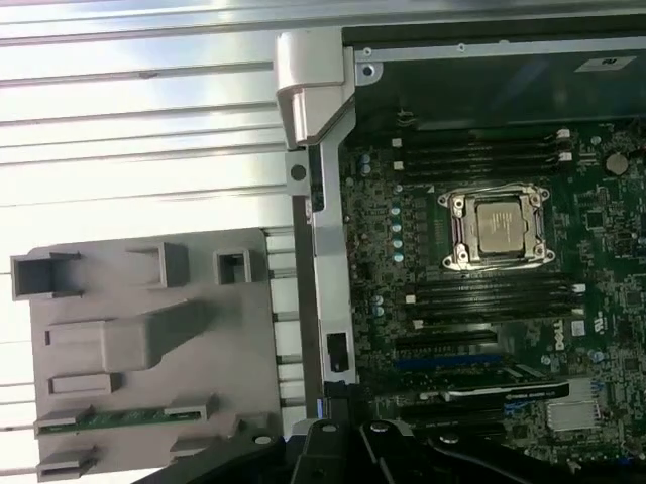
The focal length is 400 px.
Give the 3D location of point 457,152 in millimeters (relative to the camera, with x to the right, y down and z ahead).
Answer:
(122, -85, 358)

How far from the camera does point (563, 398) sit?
34.4cm

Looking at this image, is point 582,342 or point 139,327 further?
point 582,342

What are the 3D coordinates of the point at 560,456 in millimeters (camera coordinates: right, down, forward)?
(213, 186, 352)

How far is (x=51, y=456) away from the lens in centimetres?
34.3

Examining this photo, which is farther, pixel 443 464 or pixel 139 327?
pixel 139 327

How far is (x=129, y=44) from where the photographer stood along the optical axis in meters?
0.37

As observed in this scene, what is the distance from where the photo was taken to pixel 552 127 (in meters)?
0.36

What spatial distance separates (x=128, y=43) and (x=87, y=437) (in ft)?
1.19

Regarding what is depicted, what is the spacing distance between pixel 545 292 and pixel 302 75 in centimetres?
28.7

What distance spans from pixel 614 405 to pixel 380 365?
21.4 cm

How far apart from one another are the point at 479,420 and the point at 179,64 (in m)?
0.43

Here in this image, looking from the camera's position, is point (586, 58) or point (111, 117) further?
point (111, 117)

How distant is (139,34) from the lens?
1.225 ft

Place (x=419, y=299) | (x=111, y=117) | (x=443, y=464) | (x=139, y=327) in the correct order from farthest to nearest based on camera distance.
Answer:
(x=111, y=117) > (x=419, y=299) > (x=139, y=327) > (x=443, y=464)

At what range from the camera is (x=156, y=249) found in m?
0.34

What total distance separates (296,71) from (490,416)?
12.75 inches

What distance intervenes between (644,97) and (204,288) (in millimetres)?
395

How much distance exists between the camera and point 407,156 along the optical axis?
35.5 cm

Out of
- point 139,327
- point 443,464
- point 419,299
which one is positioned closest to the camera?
point 443,464

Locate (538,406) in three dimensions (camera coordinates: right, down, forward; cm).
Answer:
(19.3, 14.1, 35.2)

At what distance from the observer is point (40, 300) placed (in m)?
0.36

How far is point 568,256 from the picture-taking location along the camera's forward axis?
35.8 centimetres
